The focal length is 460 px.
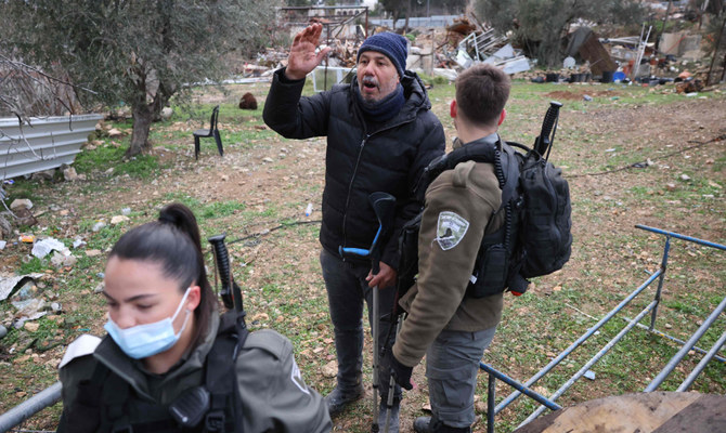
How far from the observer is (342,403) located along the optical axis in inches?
121

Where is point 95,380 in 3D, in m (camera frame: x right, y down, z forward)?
(-0.73, 0.45, 1.26)

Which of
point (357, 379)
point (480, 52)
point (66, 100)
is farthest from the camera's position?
point (480, 52)

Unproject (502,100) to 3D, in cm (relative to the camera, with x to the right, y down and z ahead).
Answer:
(58, -48, 191)

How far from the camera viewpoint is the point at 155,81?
9062 millimetres

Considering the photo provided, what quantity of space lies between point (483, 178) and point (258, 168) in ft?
22.9

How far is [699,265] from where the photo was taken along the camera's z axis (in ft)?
16.1

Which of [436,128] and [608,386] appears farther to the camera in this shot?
[608,386]

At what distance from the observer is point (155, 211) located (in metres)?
6.47

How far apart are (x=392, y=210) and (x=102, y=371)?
4.75ft

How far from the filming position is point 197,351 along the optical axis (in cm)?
128

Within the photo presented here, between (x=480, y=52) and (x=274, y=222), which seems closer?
(x=274, y=222)

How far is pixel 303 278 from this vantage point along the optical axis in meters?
4.88

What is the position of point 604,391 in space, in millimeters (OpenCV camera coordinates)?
(1747, 1268, 3342)

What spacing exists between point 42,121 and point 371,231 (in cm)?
732

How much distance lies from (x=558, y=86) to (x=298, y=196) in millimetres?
13520

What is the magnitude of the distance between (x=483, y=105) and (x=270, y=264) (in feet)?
12.4

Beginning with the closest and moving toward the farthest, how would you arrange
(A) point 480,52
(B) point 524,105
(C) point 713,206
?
(C) point 713,206 → (B) point 524,105 → (A) point 480,52

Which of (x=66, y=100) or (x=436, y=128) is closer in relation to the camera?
(x=436, y=128)

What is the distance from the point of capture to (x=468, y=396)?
2.07m

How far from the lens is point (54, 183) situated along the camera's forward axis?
24.8 feet

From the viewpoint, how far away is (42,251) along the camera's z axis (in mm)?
5219

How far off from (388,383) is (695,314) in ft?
10.7
